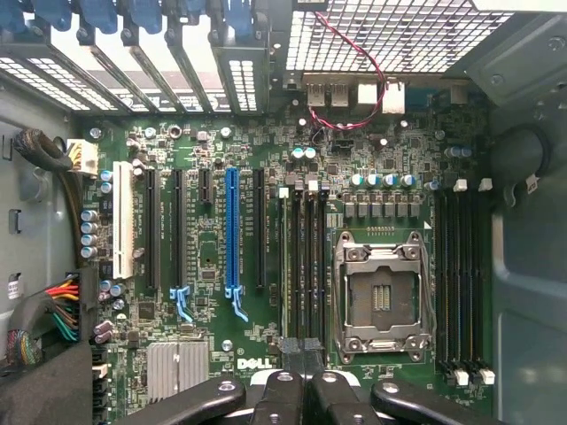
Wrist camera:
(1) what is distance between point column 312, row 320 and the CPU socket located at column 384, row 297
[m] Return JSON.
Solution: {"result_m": 0.060}
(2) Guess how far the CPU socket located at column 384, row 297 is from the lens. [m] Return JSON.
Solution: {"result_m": 0.275}
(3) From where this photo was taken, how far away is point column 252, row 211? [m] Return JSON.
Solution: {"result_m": 0.266}
